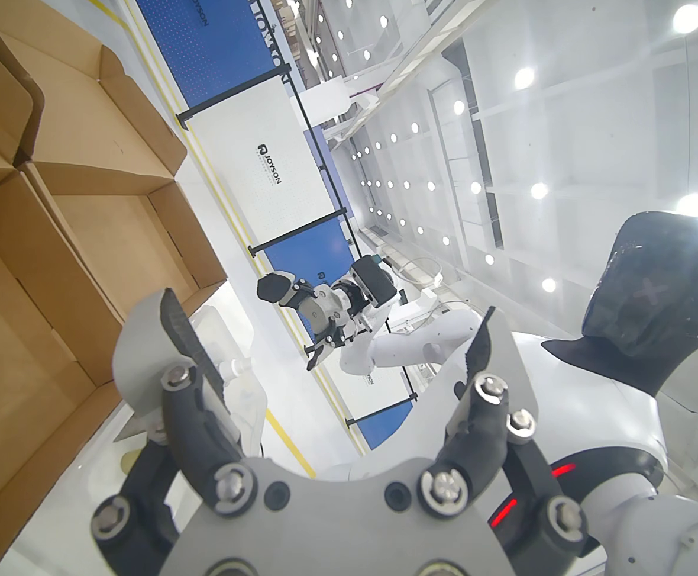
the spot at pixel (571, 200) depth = 318.8 cm.
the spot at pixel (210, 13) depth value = 303.3 cm.
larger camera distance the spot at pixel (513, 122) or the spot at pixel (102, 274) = The spot at pixel (513, 122).
